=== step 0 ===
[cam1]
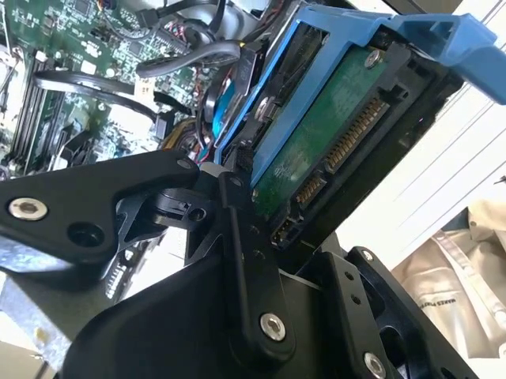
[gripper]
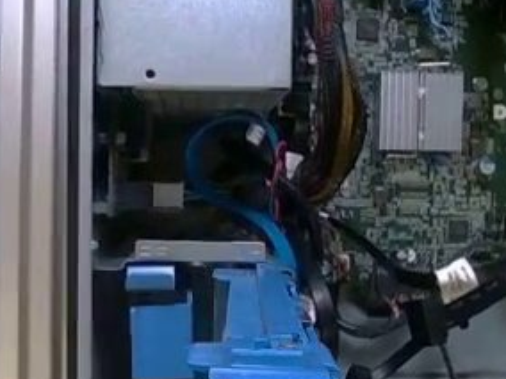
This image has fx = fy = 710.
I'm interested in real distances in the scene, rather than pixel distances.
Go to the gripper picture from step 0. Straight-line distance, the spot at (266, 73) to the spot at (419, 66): 17.2cm.
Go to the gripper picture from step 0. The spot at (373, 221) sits 37.8cm from the camera.
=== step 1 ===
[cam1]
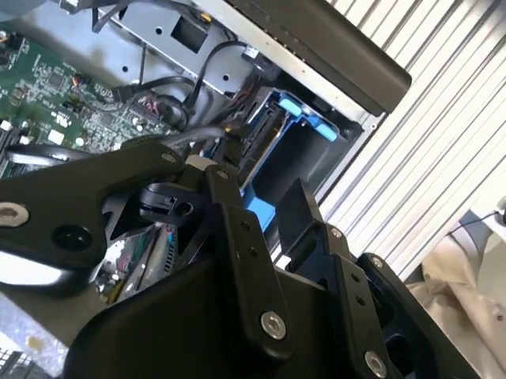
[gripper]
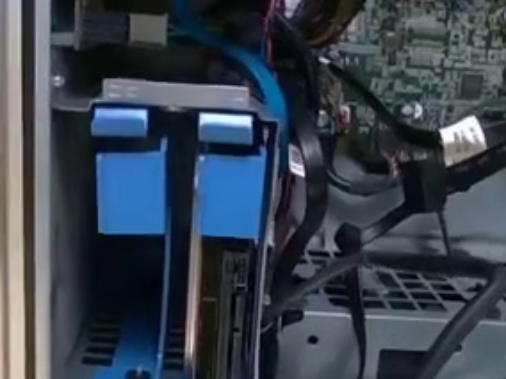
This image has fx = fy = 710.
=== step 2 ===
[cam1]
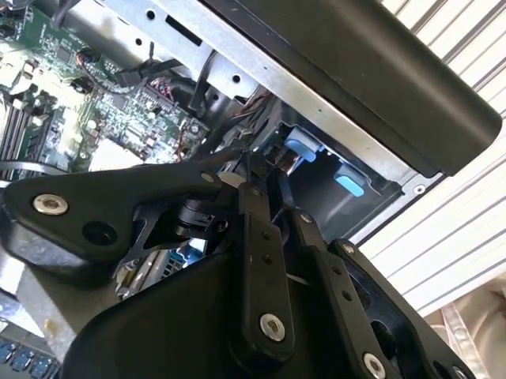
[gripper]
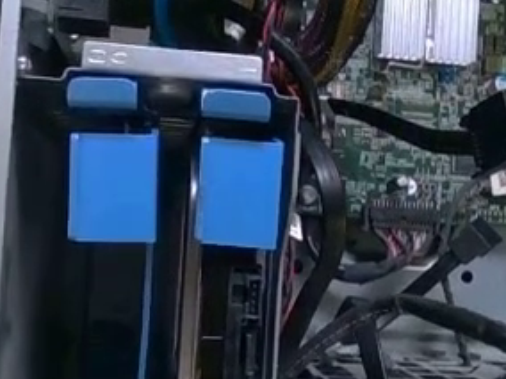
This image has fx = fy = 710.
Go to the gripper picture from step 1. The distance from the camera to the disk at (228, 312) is 23.3cm.
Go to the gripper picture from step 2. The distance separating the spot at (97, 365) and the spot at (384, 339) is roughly 12.8cm.
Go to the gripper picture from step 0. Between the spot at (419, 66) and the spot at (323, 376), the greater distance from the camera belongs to the spot at (419, 66).
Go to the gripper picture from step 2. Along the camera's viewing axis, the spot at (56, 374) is 28.7cm out.
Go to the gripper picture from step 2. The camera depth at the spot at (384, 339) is 32.0cm.
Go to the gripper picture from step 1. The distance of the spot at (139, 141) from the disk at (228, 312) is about 6.4cm.
